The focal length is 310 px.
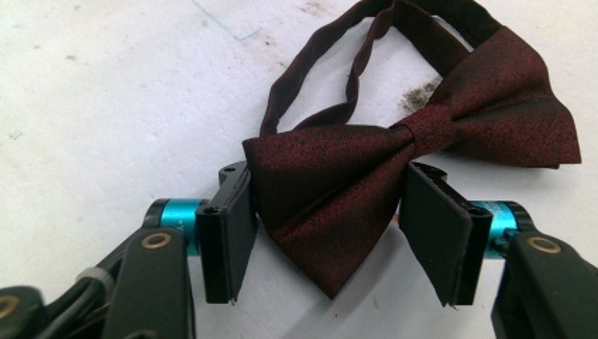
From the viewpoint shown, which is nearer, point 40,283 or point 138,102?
point 40,283

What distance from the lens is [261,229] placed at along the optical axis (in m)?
0.10

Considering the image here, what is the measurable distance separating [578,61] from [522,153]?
0.305 ft

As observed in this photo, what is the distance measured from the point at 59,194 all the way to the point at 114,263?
63 millimetres

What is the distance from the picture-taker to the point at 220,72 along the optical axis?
13.3cm

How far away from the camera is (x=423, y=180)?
8.1cm

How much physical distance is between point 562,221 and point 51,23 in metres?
0.23

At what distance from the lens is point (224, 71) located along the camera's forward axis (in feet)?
0.44

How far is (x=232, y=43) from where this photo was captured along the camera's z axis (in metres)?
0.14

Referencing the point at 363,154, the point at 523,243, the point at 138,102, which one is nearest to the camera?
the point at 523,243

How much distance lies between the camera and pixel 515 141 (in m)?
0.10

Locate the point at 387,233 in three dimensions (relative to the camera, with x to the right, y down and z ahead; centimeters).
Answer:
(3.0, 2.2, 10.4)

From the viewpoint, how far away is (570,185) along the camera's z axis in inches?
4.77

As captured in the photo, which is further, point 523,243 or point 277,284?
point 277,284

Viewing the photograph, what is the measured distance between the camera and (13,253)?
100 mm

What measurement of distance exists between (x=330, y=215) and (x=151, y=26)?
0.407 ft

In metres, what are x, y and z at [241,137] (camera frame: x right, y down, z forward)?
(-0.023, -0.013, 0.121)

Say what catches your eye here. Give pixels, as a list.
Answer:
- dark red bow tie (395,156)
